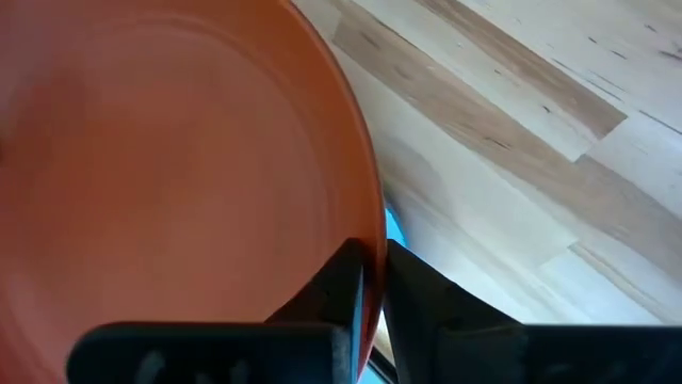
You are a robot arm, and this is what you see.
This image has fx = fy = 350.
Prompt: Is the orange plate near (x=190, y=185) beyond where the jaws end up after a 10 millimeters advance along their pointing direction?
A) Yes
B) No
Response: A)

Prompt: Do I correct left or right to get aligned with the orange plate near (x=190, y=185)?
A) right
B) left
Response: B)

